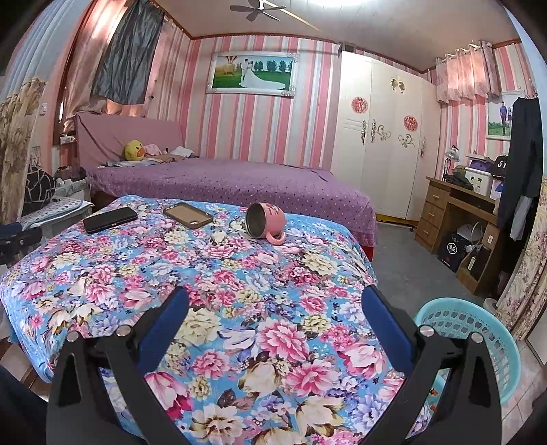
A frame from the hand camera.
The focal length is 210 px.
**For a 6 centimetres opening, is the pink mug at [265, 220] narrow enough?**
no

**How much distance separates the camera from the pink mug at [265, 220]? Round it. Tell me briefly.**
From the lens, the pink mug at [265, 220] is about 43 centimetres away.

